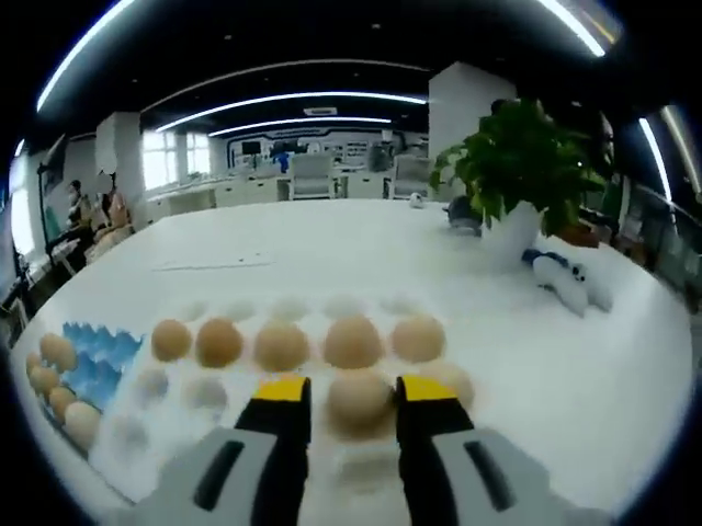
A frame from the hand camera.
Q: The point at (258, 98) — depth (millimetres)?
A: ~3412 millimetres.
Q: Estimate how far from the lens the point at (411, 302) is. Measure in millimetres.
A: ~270 millimetres.
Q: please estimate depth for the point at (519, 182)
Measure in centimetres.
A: ~28.9 centimetres.
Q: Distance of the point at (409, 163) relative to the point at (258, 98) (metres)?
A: ~3.649 metres.
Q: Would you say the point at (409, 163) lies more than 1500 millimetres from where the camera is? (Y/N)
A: Y.
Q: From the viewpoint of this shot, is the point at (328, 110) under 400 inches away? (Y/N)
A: Y.
